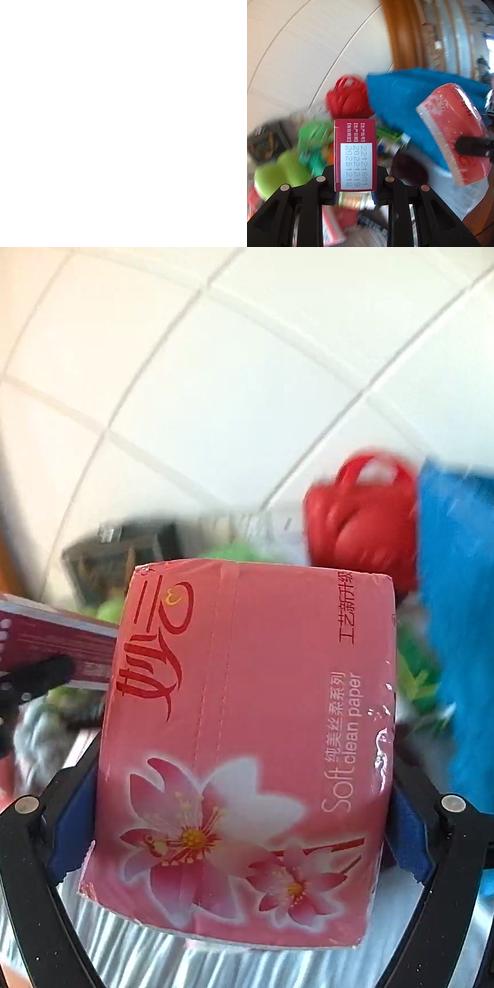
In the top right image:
Q1. How much distance separates the camera from the blue cloth at pixel [400, 104]?
A1. 41.6 centimetres

Q2. the dark red carton at pixel [355, 153], width
A2. 2.3 centimetres

Q3. Can you see whether the dark red carton at pixel [355, 153] or the dark box at pixel [265, 142] is farther from the camera?
A3. the dark box

